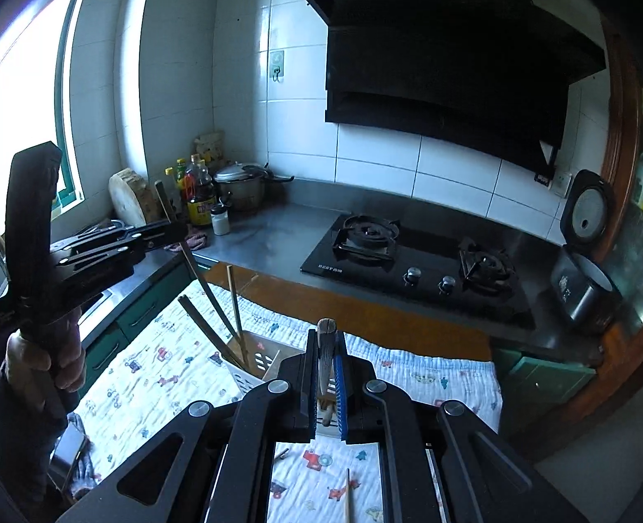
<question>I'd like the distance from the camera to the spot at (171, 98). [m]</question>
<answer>Somewhere near 0.786 metres.</answer>
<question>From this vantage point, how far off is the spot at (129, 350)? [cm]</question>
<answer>Around 44.0 centimetres.</answer>
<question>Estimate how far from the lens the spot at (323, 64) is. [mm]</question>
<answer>Estimated at 787 millimetres.</answer>
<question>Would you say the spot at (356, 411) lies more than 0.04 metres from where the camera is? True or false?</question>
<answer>True.</answer>
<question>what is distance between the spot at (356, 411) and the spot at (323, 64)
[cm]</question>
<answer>Best guess: 110.1 centimetres.</answer>
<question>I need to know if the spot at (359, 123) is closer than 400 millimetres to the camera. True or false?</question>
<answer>False.</answer>
